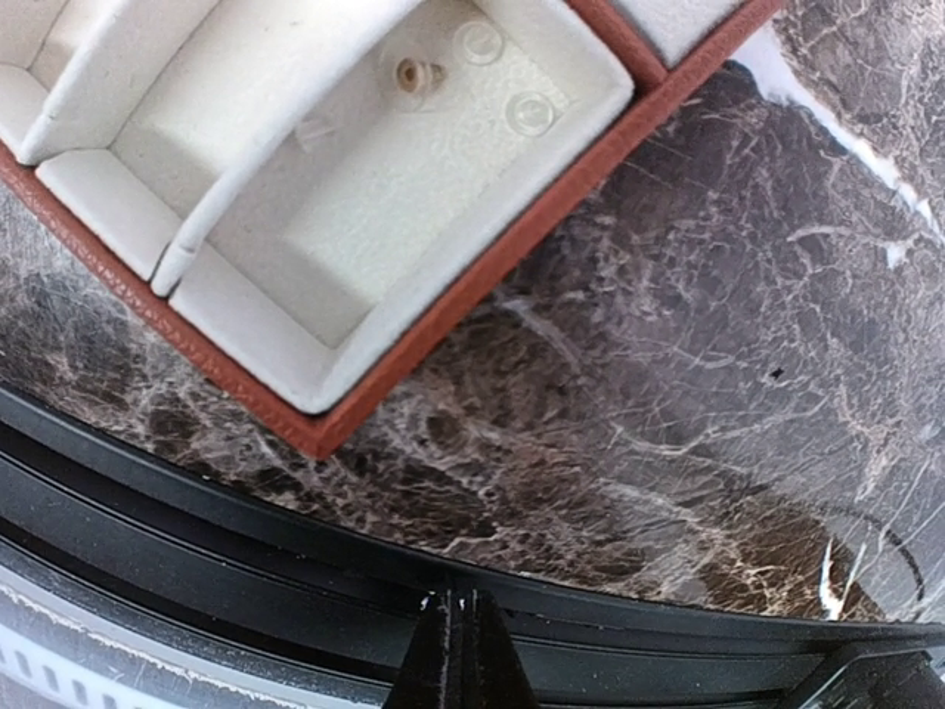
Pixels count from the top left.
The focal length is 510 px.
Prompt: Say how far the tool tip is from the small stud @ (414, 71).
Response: My estimate: 3.8 inches.

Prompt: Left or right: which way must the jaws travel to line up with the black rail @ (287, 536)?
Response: It's left for the black rail @ (287, 536).

